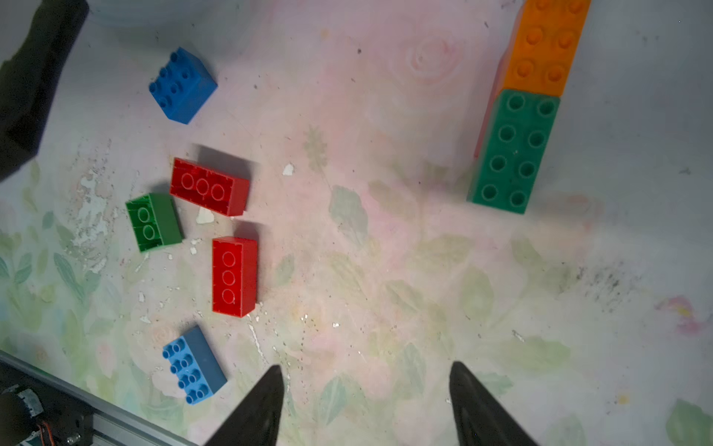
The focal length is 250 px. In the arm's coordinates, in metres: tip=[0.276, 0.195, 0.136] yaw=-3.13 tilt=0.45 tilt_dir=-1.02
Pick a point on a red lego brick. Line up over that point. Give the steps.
Red lego brick: at (211, 189)
Spot straight below the gripper: (395, 281)
Error right in the image ≈ -0.160 m
Error up in the image ≈ 0.073 m
Image right, in the arm's axes = (cos(yaw), sin(yaw)) = (cos(-3.13), sin(-3.13)) = (-1.000, -0.012)
Image up, in the arm's axes = (-sin(yaw), cos(yaw)) = (0.012, -1.000)
Move = error right × image right + error up × image up = -0.160 × (-1.000, -0.012) + 0.073 × (0.012, -1.000) = (0.161, -0.071) m
New position = tip + move = (0.276, 0.195) + (0.161, -0.071) = (0.437, 0.124) m
Length of the move = √(0.161² + (-0.071)²) = 0.176 m
Lined up already (within 0.02 m)? 0.176 ≥ 0.02, so no
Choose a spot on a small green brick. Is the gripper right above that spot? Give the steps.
Small green brick: at (152, 212)
Spot straight below the gripper: (395, 281)
Error right in the image ≈ -0.232 m
Error up in the image ≈ 0.053 m
Image right, in the arm's axes = (cos(yaw), sin(yaw)) = (cos(-3.13), sin(-3.13)) = (-1.000, -0.012)
Image up, in the arm's axes = (-sin(yaw), cos(yaw)) = (0.012, -1.000)
Move = error right × image right + error up × image up = -0.232 × (-1.000, -0.012) + 0.053 × (0.012, -1.000) = (0.233, -0.050) m
New position = tip + move = (0.276, 0.195) + (0.233, -0.050) = (0.509, 0.145) m
Length of the move = √(0.233² + (-0.050)²) = 0.238 m
Lined up (within 0.02 m)? 0.238 ≥ 0.02, so no
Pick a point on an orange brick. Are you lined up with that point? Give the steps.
Orange brick: at (540, 51)
Spot straight below the gripper: (395, 281)
Error right in the image ≈ 0.084 m
Error up in the image ≈ 0.143 m
Image right, in the arm's axes = (cos(yaw), sin(yaw)) = (cos(-3.13), sin(-3.13)) = (-1.000, -0.012)
Image up, in the arm's axes = (-sin(yaw), cos(yaw)) = (0.012, -1.000)
Move = error right × image right + error up × image up = 0.084 × (-1.000, -0.012) + 0.143 × (0.012, -1.000) = (-0.082, -0.144) m
New position = tip + move = (0.276, 0.195) + (-0.082, -0.144) = (0.194, 0.051) m
Length of the move = √((-0.082)² + (-0.144)²) = 0.166 m
Lined up (within 0.02 m)? 0.166 ≥ 0.02, so no
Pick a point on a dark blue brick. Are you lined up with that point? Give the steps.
Dark blue brick: at (181, 89)
Spot straight below the gripper: (395, 281)
Error right in the image ≈ -0.186 m
Error up in the image ≈ 0.154 m
Image right, in the arm's axes = (cos(yaw), sin(yaw)) = (cos(-3.13), sin(-3.13)) = (-1.000, -0.012)
Image up, in the arm's axes = (-sin(yaw), cos(yaw)) = (0.012, -1.000)
Move = error right × image right + error up × image up = -0.186 × (-1.000, -0.012) + 0.154 × (0.012, -1.000) = (0.188, -0.152) m
New position = tip + move = (0.276, 0.195) + (0.188, -0.152) = (0.464, 0.043) m
Length of the move = √(0.188² + (-0.152)²) = 0.242 m
Lined up (within 0.02 m)? 0.242 ≥ 0.02, so no
